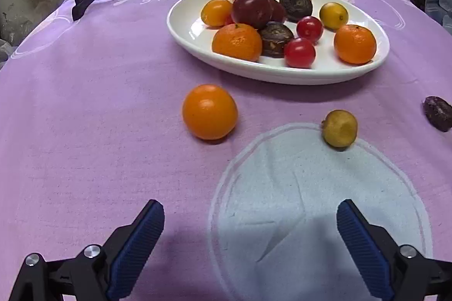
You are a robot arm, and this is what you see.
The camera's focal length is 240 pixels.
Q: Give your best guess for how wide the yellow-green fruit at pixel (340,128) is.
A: 2.8 centimeters
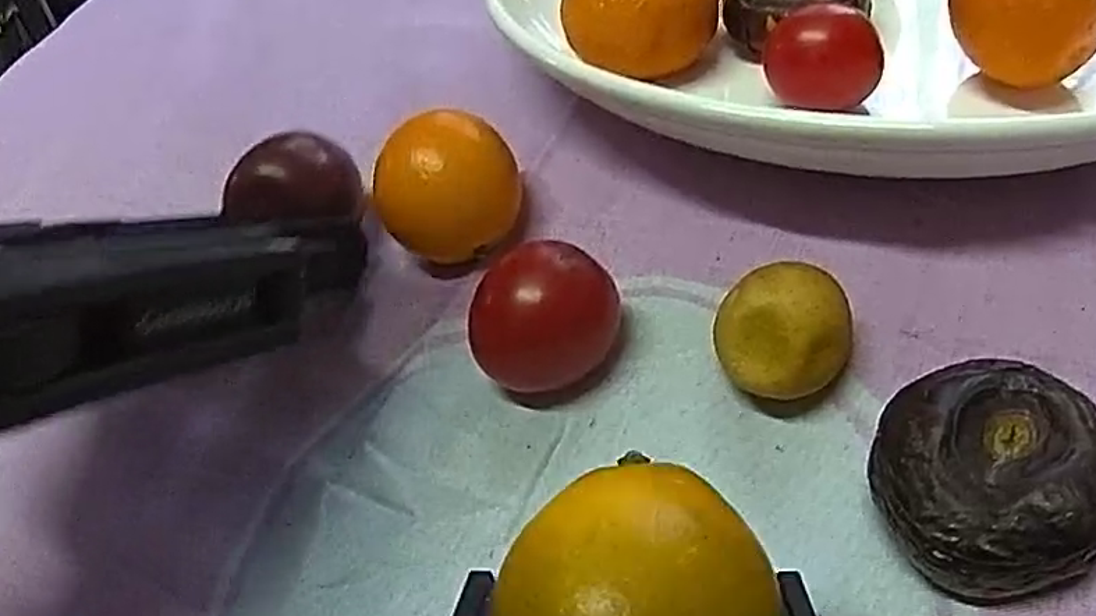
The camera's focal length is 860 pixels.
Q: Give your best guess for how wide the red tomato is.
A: 3.3 centimeters
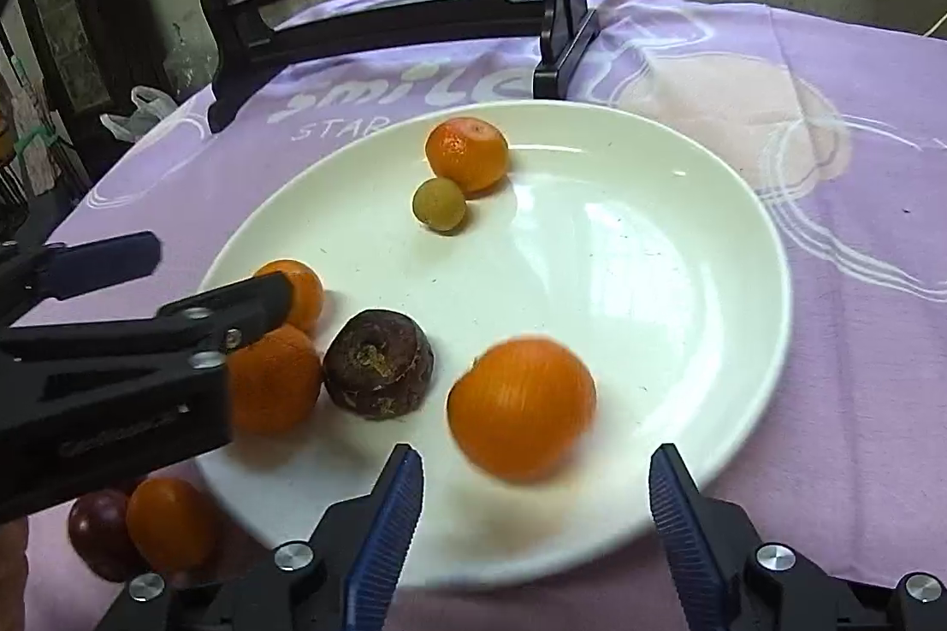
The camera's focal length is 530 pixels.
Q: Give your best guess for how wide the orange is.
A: 3.8 centimeters
